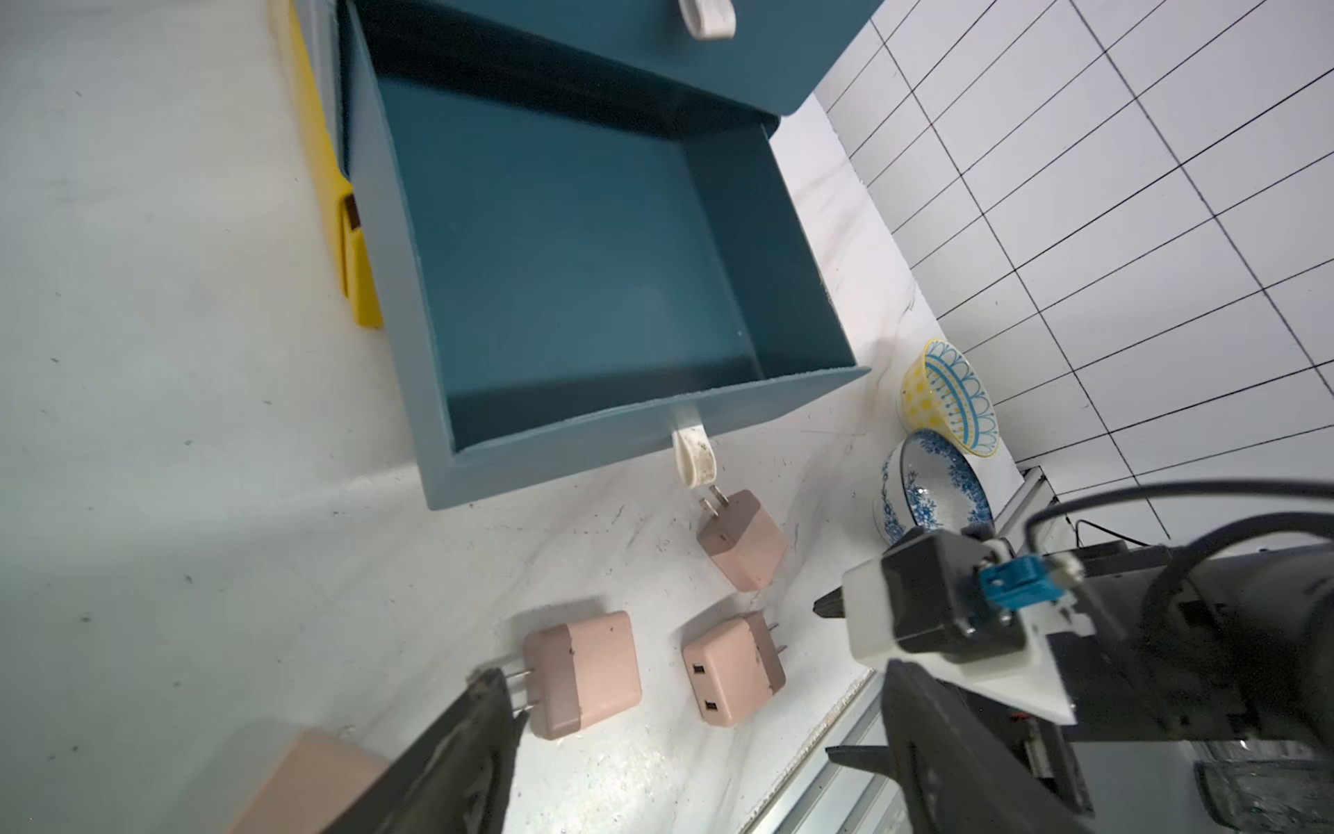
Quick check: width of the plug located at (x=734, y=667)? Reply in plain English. Best guess: 2.0 inches.
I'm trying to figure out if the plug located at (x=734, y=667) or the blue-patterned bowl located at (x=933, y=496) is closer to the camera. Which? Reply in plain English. I'd say the plug.
